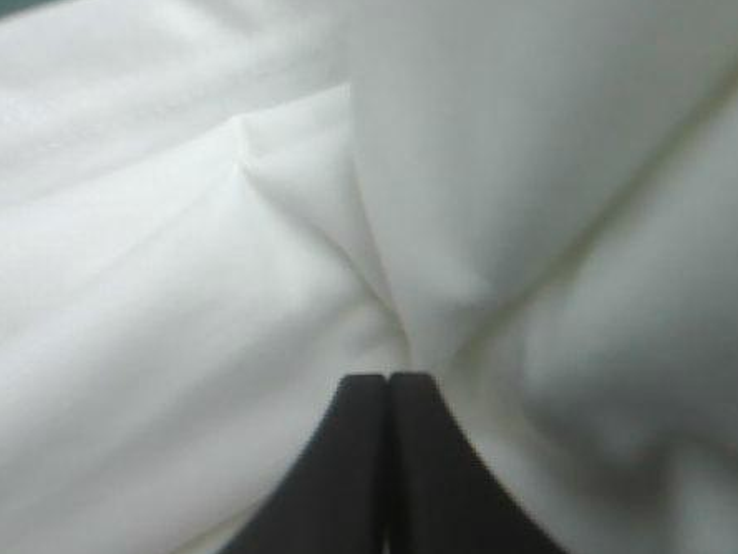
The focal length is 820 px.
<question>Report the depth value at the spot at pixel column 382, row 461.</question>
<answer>Around 9.6 cm.</answer>
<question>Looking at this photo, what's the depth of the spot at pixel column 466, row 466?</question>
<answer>Around 9.1 cm.</answer>
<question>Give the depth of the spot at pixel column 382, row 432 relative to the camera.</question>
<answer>Around 10.0 cm.</answer>
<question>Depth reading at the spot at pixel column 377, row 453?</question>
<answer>Around 9.5 cm.</answer>
